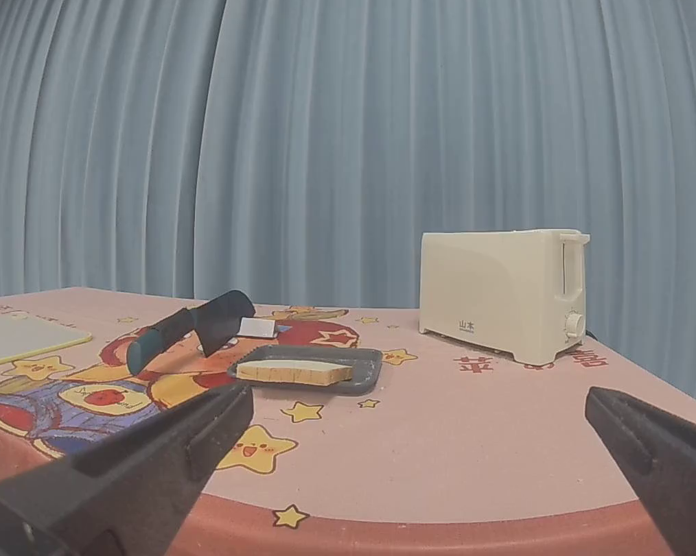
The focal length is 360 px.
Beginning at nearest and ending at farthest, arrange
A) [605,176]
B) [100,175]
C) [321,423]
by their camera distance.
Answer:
[321,423]
[605,176]
[100,175]

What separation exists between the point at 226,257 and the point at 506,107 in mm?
1167

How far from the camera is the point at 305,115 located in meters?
1.214

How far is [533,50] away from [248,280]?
1356mm

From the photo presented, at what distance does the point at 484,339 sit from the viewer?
433 millimetres

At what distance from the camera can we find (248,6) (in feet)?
4.000

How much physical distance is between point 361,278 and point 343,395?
0.896 m

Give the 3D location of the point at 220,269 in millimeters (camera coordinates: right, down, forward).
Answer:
(-480, -25, 1348)

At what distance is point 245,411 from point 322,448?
177 mm

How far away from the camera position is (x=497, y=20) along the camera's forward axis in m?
1.024

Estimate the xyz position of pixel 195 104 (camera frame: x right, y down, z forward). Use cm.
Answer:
(-63.3, -65.9, 129.0)

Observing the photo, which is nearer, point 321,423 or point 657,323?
point 321,423

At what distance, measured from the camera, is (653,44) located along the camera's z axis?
87.7 centimetres

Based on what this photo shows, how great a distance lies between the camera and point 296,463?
0.795 ft

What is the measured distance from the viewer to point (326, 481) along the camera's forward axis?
222 mm

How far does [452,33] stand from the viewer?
107.0 cm

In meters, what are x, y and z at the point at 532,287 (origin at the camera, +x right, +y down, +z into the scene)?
(0.209, 0.016, 0.375)

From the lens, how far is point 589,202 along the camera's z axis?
1049 millimetres

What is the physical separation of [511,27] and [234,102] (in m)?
1.113

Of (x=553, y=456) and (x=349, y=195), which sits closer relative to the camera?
(x=553, y=456)

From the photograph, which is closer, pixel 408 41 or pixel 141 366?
pixel 141 366

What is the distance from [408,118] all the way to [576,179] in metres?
0.639

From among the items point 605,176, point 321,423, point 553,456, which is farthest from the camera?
point 605,176
